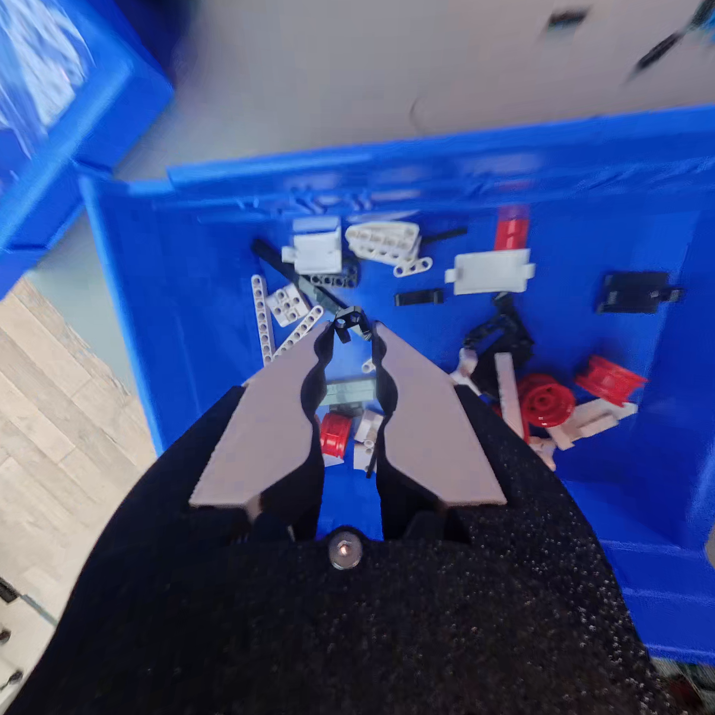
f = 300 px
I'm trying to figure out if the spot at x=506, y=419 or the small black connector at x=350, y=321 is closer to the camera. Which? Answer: small black connector at x=350, y=321
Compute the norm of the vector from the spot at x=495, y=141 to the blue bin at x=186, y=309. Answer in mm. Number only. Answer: 150
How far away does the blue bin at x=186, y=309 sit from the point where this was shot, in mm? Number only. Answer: 155
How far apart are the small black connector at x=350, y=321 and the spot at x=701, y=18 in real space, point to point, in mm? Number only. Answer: 217
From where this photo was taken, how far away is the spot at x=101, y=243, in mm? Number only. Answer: 115
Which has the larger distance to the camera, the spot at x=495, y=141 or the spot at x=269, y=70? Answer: spot at x=269, y=70
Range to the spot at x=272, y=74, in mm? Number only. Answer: 174
